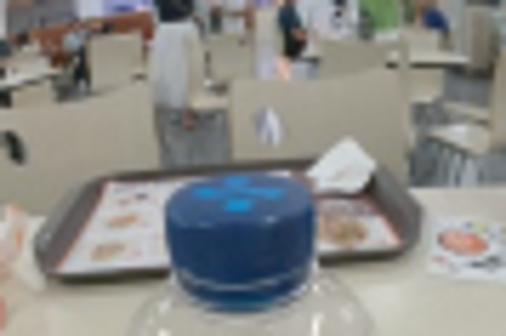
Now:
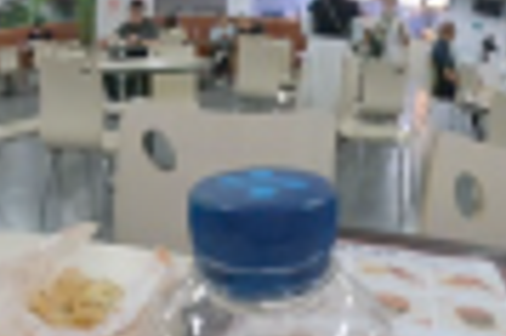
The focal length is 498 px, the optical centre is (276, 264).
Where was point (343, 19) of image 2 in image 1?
[186, 2]
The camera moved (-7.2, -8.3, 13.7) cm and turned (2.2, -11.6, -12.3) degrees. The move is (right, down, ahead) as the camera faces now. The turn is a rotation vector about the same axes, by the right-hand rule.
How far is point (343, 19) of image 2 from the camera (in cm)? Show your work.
Same point in image 1: (186, 2)
Lens distortion: too large to triangulate
Depth by eye ~ 360.5 cm
